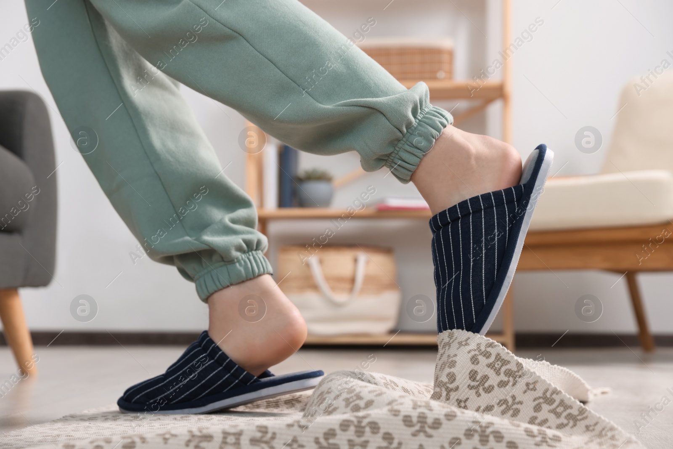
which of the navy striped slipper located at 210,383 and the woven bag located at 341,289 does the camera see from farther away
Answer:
The woven bag, by depth.
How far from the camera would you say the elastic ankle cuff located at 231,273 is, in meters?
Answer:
Around 1.086 meters.
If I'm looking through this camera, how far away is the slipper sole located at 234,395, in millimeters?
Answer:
1083 millimeters from the camera.
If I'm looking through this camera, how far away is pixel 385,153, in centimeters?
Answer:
Roughly 96.0 centimeters from the viewpoint.
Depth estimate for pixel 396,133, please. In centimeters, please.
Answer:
The camera is 94.7 centimeters from pixel 396,133.
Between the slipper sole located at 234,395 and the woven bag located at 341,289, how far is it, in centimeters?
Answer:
Around 132.4 centimeters.
